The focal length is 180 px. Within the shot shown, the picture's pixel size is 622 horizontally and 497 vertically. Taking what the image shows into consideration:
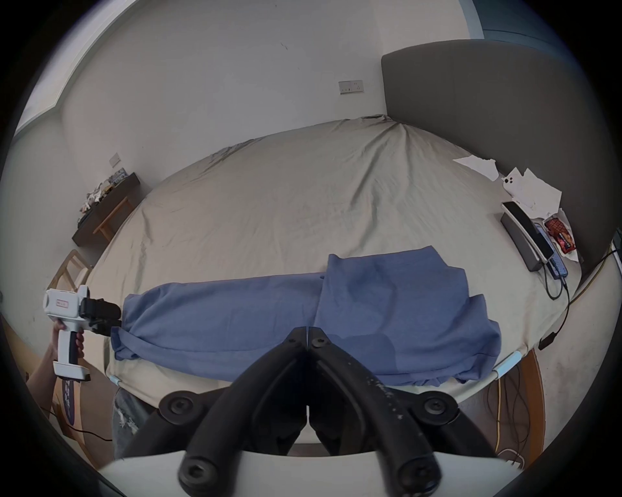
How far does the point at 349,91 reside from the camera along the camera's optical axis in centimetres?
96.9

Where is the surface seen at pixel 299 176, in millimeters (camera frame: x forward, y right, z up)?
(520, -36, 216)

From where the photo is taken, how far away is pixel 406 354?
15.2 cm

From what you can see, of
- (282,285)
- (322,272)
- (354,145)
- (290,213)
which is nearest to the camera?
(282,285)

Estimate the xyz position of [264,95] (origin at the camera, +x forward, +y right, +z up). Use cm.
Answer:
(95.1, -32.1, 105.6)

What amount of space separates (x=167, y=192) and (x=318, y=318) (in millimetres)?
1157

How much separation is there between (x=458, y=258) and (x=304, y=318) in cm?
25.5

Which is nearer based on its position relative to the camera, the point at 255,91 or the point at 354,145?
the point at 354,145

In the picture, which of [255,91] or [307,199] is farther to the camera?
[255,91]

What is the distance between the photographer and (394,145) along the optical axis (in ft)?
1.925

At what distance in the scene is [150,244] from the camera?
0.465 meters

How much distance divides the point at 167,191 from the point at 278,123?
881mm

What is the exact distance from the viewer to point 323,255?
0.297m

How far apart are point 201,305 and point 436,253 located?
1.197ft

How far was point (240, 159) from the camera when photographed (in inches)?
32.94

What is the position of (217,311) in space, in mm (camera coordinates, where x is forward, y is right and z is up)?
(231, -133, -89)

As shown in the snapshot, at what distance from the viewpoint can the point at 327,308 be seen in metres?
0.209

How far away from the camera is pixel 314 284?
0.802ft

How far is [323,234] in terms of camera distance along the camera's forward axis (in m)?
0.329

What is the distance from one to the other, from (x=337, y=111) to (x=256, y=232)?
1229 mm

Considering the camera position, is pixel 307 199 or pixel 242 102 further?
pixel 242 102

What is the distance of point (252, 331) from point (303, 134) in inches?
41.79

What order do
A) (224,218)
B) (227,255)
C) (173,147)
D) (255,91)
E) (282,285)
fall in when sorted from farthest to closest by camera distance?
1. (173,147)
2. (255,91)
3. (224,218)
4. (227,255)
5. (282,285)
